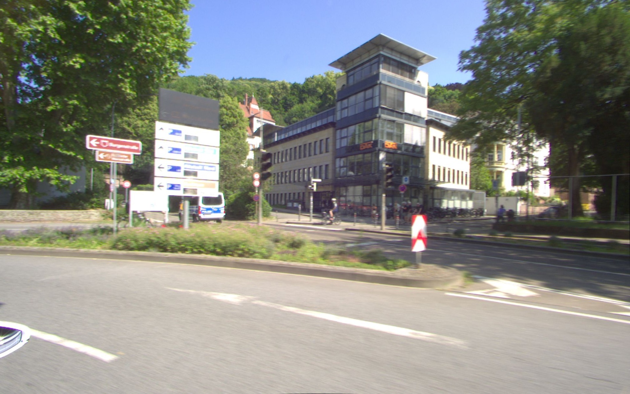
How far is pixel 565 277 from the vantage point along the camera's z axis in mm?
7152

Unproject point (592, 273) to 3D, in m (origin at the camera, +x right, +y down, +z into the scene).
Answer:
(6.65, 1.63, 7.74)

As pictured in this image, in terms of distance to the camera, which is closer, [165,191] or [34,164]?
[165,191]

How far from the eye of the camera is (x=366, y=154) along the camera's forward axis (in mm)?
35149

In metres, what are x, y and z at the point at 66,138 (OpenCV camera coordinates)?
(-18.02, -4.48, 23.32)

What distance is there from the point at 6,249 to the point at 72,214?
14937 mm

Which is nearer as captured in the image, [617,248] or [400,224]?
[617,248]

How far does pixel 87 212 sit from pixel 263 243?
20550 millimetres

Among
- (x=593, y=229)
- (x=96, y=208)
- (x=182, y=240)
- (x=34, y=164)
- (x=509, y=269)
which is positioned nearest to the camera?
(x=509, y=269)

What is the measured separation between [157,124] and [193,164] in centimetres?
162

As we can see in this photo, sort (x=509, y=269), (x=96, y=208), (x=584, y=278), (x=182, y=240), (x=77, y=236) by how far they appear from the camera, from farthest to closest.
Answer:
(x=96, y=208), (x=77, y=236), (x=182, y=240), (x=509, y=269), (x=584, y=278)

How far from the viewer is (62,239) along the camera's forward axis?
10.6 m

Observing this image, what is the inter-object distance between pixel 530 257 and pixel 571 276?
322 cm

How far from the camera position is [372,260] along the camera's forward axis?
317 inches

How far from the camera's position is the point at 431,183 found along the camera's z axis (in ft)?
125

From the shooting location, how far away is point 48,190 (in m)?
30.0

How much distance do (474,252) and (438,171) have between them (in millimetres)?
31557

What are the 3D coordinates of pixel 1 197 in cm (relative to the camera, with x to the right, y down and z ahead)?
(-2714, -49, 2781)

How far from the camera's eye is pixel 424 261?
906cm

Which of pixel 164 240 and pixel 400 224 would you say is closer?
pixel 164 240

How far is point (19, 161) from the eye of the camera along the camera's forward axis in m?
23.3

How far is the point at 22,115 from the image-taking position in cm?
2252

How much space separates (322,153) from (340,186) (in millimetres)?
6550
